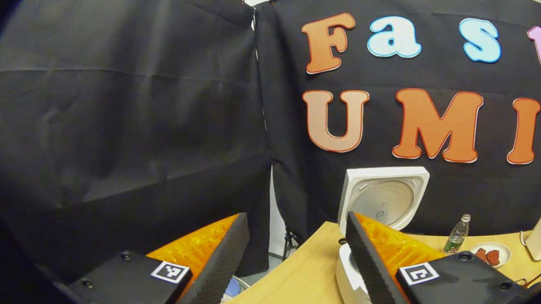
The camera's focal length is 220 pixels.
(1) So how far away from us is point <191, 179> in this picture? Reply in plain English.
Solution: Point <191, 179> sits about 73.0 cm away.
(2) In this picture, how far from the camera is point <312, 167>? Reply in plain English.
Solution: 103.7 cm from the camera.
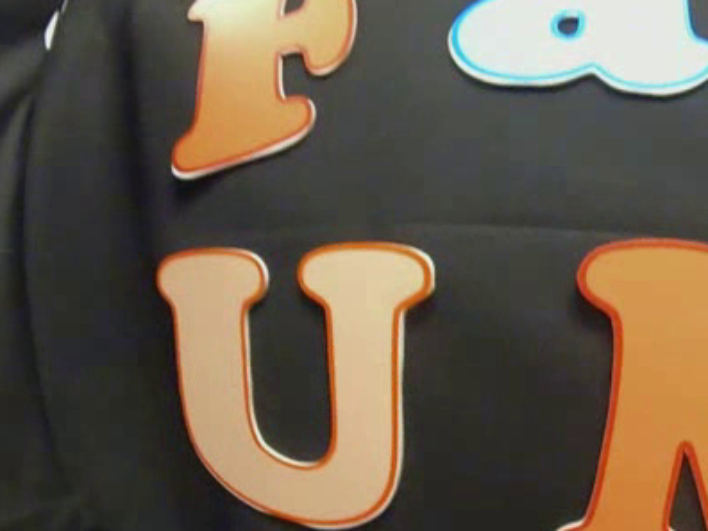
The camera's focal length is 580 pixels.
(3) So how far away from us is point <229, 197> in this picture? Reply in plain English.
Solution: Point <229, 197> sits about 53.4 cm away.
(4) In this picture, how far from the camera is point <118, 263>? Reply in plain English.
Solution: 62.9 cm from the camera.
